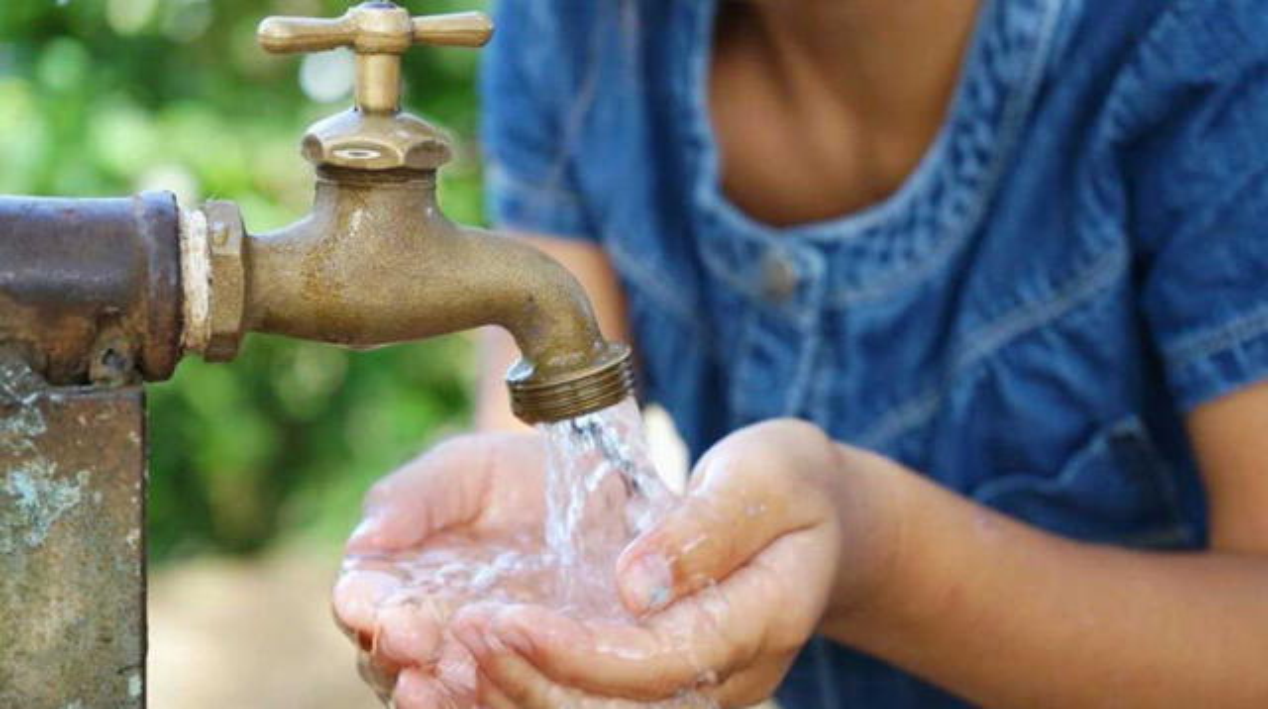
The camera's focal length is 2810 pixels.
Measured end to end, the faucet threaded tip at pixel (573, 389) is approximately 2.7 centimeters.
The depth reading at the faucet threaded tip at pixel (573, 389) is 59.8 centimeters.
